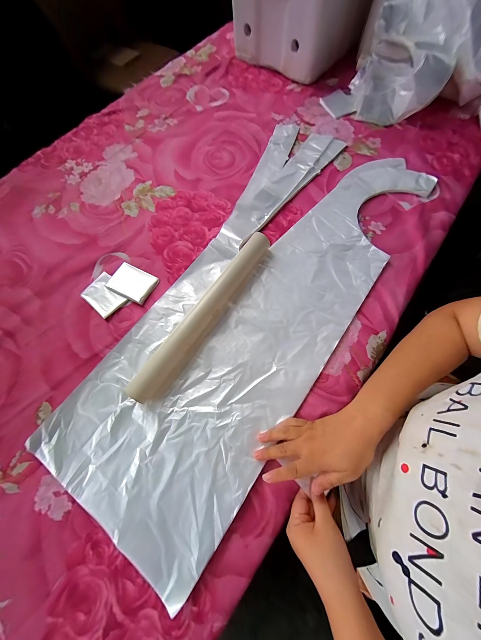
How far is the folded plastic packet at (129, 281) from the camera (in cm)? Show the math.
Edges: (113, 273), (150, 293)
True size: about 8.3 cm
Size in pixels = sqrt((150 - 113)^2 + (293 - 273)^2) = 42 px
Focal length: about 220 px
Distance from the camera = focal length * true size / size in pixels = 220 * 8.3 / 42 = 43.5 cm
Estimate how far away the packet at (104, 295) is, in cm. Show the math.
Edges: (95, 279), (121, 307)
True size: about 7.6 cm
Size in pixels = sqrt((121 - 95)^2 + (307 - 279)^2) = 38 px
Distance from the camera = focal length * true size / size in pixels = 220 * 7.6 / 38 = 44.0 cm
